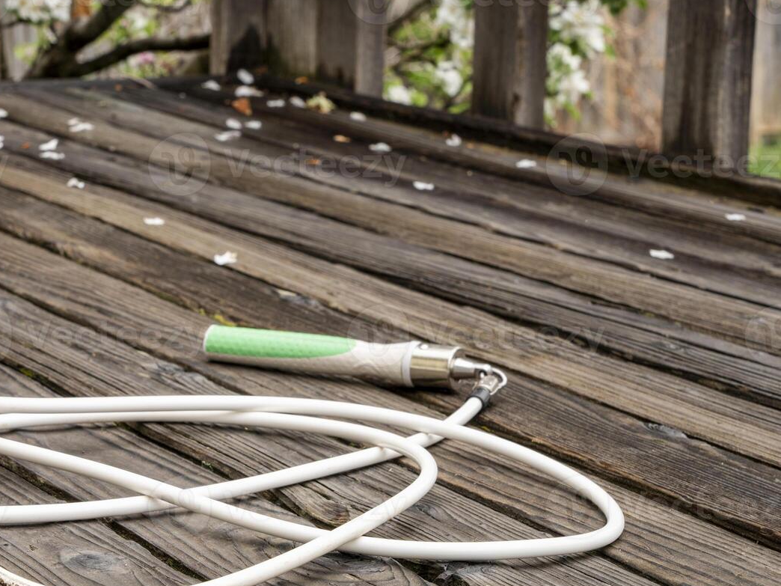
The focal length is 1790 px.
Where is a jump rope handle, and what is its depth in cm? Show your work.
Location: (342, 355)
Edge pixels: (203, 342), (492, 371)
Span in pixels = sqrt((492 - 203)^2 + (371 - 342)^2) = 290 px
Actual span: about 18.0 cm
Distance = focal length * actual span / span in pixels = 1790 * 18.0 / 290 = 111.1 cm
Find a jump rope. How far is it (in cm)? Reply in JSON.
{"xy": [187, 409], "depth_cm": 103.0}
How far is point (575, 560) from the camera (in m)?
0.910
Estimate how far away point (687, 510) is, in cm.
96.3
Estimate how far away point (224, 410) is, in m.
1.038
